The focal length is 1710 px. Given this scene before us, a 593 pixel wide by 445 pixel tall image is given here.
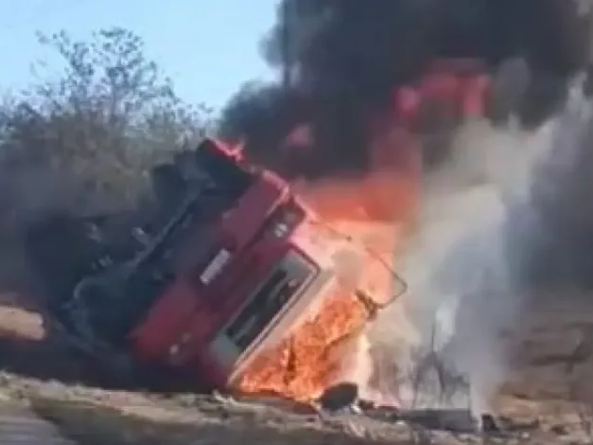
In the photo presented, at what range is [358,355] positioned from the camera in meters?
20.6

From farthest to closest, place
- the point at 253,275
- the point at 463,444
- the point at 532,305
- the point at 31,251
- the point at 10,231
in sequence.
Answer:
1. the point at 10,231
2. the point at 532,305
3. the point at 31,251
4. the point at 253,275
5. the point at 463,444

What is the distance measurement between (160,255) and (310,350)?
2.18 meters

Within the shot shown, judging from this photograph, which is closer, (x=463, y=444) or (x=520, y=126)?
(x=463, y=444)

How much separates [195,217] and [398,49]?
3187 millimetres

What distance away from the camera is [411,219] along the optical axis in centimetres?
2130

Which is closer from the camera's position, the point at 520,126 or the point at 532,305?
the point at 520,126

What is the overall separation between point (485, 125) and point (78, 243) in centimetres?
618

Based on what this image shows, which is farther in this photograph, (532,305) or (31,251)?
(532,305)

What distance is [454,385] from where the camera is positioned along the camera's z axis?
20.9m

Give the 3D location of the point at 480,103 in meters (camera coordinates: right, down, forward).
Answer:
(2.24, -1.44, 20.84)

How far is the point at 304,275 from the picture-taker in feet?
63.0

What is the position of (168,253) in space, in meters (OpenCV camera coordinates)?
(-1.51, 0.36, 20.28)

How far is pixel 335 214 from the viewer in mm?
20383

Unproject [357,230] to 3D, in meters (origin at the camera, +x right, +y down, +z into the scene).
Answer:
(0.72, 0.10, 20.29)

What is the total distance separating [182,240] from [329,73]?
3004 mm

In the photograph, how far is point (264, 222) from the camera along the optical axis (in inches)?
767

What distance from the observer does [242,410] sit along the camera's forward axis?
18.1 metres

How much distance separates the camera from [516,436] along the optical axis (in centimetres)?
1751

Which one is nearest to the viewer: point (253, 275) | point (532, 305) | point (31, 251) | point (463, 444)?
point (463, 444)

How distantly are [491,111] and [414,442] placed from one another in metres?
6.13

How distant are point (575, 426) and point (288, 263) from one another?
12.2ft

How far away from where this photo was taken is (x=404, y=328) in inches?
847
